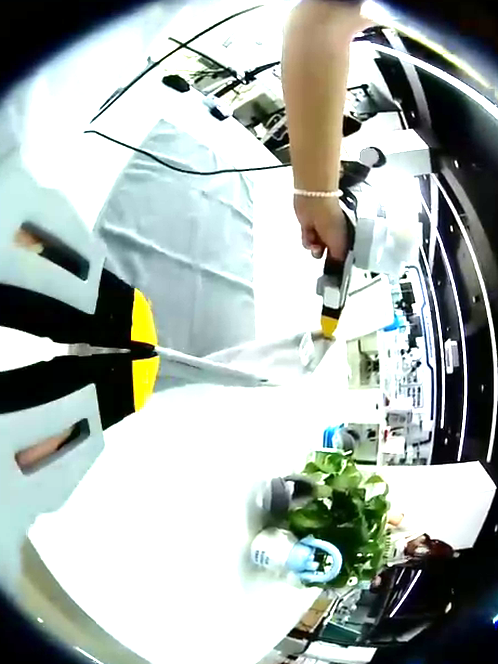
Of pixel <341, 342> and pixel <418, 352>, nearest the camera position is pixel <341, 342>.
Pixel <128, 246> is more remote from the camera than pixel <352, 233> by 4 centimetres.
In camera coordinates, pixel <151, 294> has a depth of 30 centimetres.
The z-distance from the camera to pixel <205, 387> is 35 centimetres.
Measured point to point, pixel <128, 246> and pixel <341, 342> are 95 centimetres apart.
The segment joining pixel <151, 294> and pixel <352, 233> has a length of 27 centimetres.
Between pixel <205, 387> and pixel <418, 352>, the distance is 678 centimetres.
